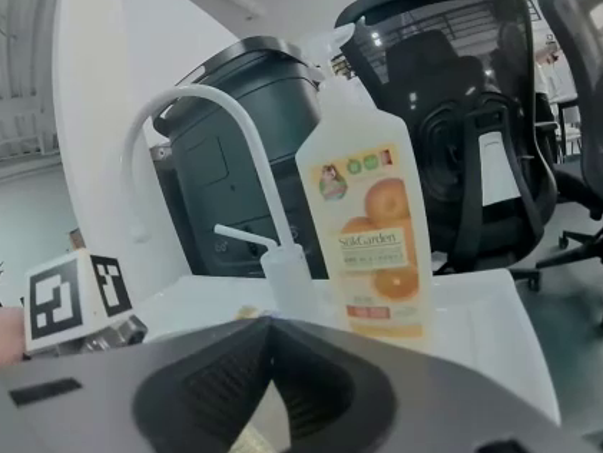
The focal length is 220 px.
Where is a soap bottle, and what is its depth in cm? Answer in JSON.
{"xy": [355, 161], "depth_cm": 15.8}
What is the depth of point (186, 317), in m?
0.40
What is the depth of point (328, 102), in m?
0.17
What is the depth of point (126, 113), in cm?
54.6
